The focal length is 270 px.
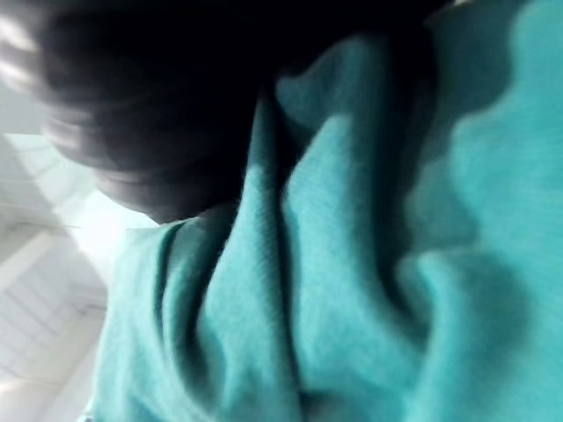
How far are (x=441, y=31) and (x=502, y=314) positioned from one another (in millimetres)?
59

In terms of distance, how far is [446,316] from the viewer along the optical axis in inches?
1.92

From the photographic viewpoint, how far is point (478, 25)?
53 mm

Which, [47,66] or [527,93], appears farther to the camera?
[47,66]

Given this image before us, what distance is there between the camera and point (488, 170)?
51 millimetres

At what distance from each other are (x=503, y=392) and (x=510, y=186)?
0.036 metres

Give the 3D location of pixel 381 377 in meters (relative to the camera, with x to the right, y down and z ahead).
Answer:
(0.021, 0.031, 0.053)

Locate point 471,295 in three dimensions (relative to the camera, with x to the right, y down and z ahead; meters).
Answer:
(0.036, 0.014, 0.049)

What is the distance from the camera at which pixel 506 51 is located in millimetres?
50

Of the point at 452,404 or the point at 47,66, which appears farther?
the point at 47,66

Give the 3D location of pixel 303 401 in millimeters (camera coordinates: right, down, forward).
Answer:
(6, 39, 59)

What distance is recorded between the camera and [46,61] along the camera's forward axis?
2.98 inches

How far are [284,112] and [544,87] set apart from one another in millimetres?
48

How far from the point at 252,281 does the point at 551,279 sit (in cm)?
5.3

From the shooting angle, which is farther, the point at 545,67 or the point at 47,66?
the point at 47,66

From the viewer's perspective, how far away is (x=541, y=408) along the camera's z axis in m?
0.039

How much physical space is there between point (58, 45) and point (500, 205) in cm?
11.5

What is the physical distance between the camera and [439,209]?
55mm

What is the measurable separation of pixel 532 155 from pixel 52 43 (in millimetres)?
117

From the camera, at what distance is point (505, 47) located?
0.166 ft

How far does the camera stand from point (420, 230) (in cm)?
5.7
